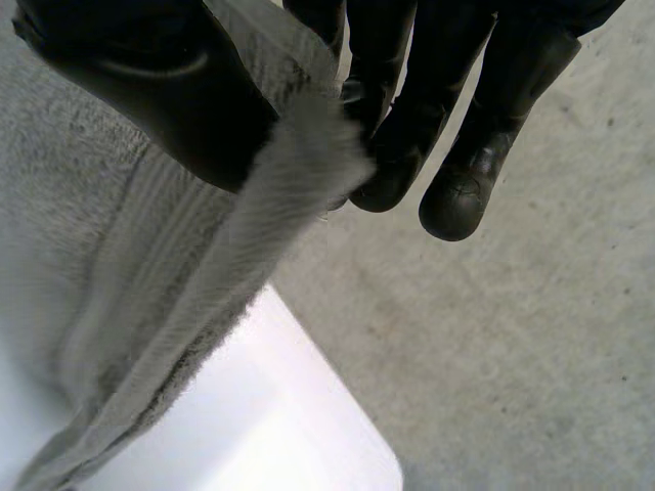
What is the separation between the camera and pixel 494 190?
631 millimetres

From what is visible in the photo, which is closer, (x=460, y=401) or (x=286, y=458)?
(x=286, y=458)

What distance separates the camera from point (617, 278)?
0.586 metres

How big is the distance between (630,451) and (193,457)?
24.92 inches

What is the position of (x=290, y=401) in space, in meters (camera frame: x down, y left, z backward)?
(0.237, 0.050, -0.598)

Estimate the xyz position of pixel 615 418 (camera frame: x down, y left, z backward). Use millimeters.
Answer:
(268, -442, -606)

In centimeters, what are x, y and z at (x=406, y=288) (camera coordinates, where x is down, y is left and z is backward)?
(8.1, -14.3, -69.5)

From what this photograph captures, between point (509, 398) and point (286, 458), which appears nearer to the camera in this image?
point (286, 458)

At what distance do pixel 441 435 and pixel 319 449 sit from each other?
24.5 cm

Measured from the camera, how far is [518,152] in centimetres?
61.4

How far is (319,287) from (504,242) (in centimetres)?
32.5

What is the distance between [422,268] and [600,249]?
0.261 meters

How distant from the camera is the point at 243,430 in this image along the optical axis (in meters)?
0.491

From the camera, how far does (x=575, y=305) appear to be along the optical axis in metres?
0.609

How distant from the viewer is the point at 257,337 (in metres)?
0.640

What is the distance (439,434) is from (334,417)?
0.644 ft

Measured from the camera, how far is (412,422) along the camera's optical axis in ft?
2.348

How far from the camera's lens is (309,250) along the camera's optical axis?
750 mm

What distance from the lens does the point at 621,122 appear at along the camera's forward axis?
0.562 metres

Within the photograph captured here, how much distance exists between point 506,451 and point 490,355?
0.166 meters
